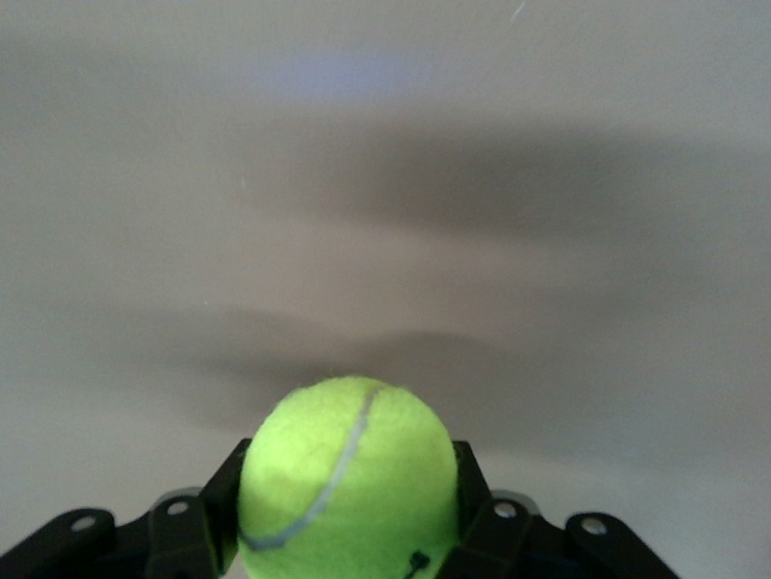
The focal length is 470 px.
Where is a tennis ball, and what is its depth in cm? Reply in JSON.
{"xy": [349, 491], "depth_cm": 10.8}
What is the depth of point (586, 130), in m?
0.142
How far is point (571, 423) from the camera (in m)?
0.204
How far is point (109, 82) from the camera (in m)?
0.137
